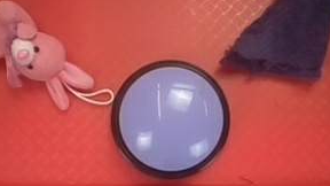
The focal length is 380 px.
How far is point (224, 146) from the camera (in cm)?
28.6
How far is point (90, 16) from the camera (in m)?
0.289
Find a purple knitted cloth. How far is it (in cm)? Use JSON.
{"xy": [289, 28], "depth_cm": 27.4}
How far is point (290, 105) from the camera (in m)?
0.288
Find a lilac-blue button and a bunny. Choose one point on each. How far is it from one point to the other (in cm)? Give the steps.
Lilac-blue button: at (169, 116), depth ~ 25.5 cm
Bunny: at (29, 54), depth ~ 25.2 cm
Difference across the image ~ 10.3 cm
Depth difference = 25.5 - 25.2 = 0.3 cm
Total distance = sqrt(difference across the image**2 + depth difference**2) = sqrt(10.3**2 + 0.3**2) = 10.3 cm
